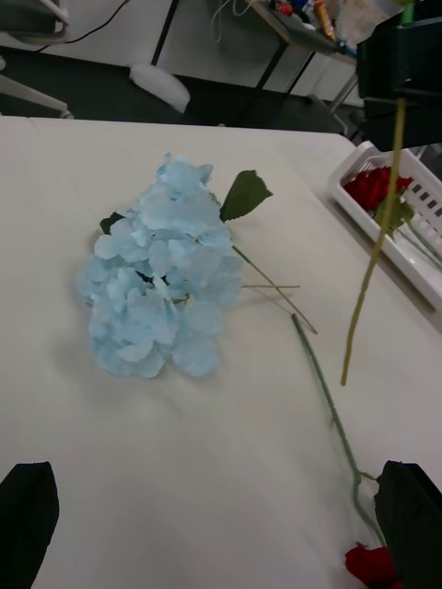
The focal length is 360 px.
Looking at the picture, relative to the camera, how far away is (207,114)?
2.344 metres

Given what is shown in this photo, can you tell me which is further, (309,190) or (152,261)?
(309,190)

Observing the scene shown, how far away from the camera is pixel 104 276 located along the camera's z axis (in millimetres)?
328

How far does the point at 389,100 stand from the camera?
0.148m

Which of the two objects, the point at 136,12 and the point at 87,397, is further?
the point at 136,12

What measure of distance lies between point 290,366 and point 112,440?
0.218m

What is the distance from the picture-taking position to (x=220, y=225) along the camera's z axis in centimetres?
31.4

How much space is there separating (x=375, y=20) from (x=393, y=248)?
7.930ft

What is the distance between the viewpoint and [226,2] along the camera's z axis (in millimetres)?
2030

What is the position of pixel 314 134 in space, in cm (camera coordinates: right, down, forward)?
(24.5, -41.2, 92.3)

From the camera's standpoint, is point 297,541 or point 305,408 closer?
point 297,541

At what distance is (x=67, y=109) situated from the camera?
159.0 centimetres

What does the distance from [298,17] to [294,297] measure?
199.8 centimetres

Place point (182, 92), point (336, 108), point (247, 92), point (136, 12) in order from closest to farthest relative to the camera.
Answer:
1. point (136, 12)
2. point (182, 92)
3. point (247, 92)
4. point (336, 108)

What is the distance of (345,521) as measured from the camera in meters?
0.340

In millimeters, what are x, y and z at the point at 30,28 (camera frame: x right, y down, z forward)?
(-590, -839, 1121)

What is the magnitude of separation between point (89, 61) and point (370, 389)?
223.5cm

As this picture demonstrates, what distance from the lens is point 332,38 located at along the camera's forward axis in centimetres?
202.5

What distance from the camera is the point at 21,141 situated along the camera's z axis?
1.369 feet

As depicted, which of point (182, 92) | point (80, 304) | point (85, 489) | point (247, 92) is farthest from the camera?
point (247, 92)

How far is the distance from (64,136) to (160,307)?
31.2 cm

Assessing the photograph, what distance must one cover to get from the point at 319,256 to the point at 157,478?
428mm

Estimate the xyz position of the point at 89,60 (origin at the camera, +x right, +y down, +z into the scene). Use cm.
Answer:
(-70.0, -127.4, 193.6)
